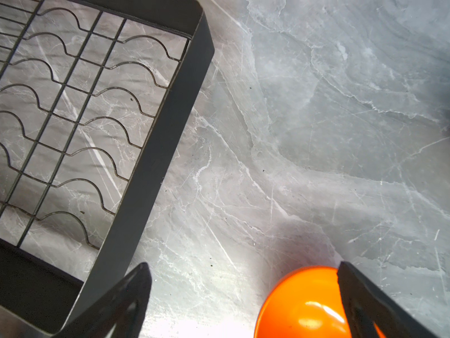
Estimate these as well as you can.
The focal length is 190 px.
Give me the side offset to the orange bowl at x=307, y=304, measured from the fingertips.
6.1 centimetres right.
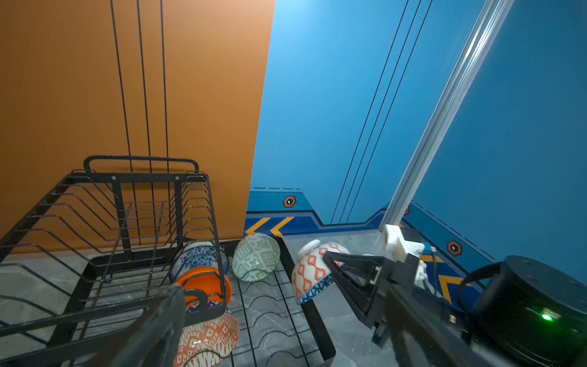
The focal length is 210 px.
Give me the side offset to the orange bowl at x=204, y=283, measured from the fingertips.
15.0 centimetres left.
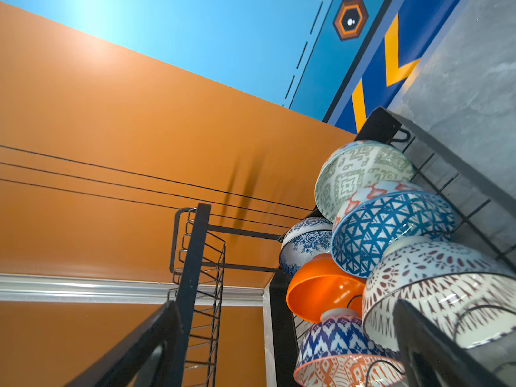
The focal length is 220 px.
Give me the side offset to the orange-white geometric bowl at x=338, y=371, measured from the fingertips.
6.9 centimetres right.
